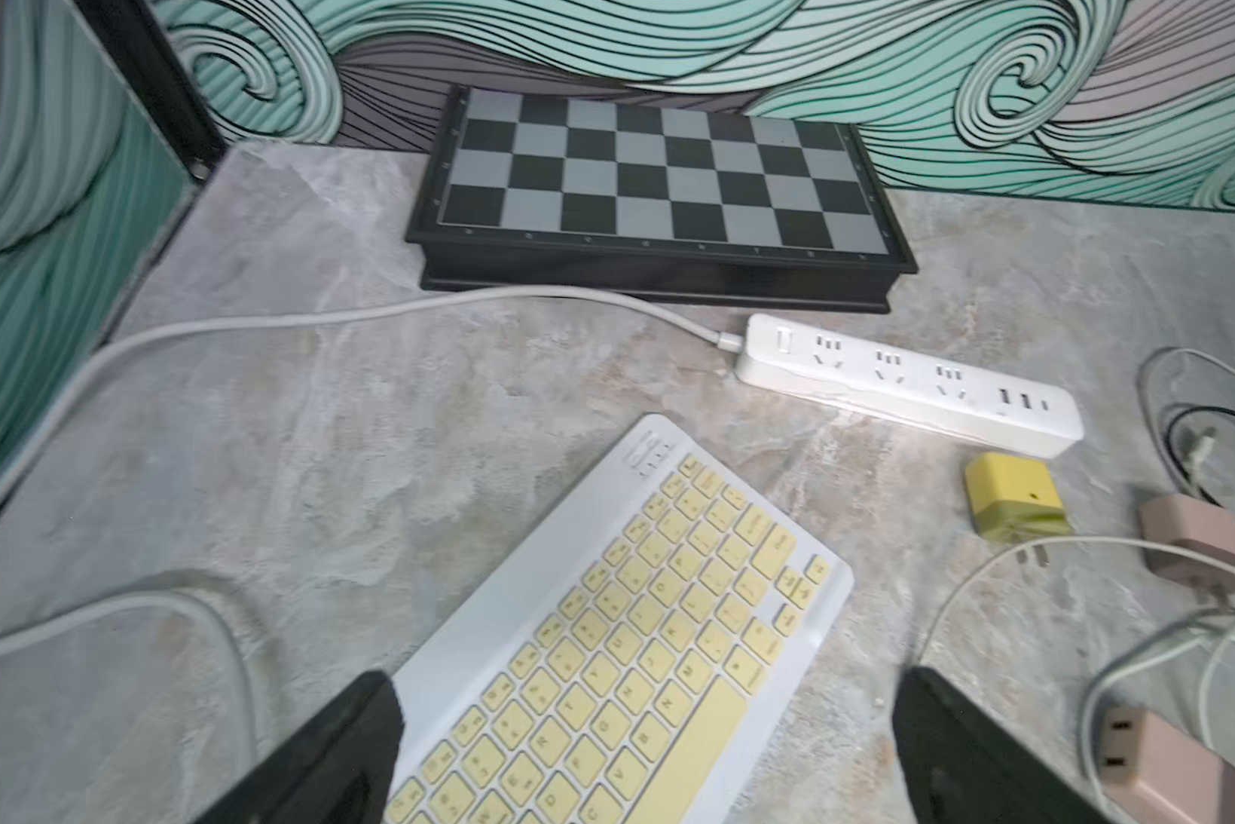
I'm about to grab the white power strip. How wide is it?
approx. 4.6 cm
Which is further off, the keyboard or the white power strip?
the white power strip
depth of the yellow charger
approx. 29.3 cm
Let me know the length of the white power strip.
approx. 22.7 cm
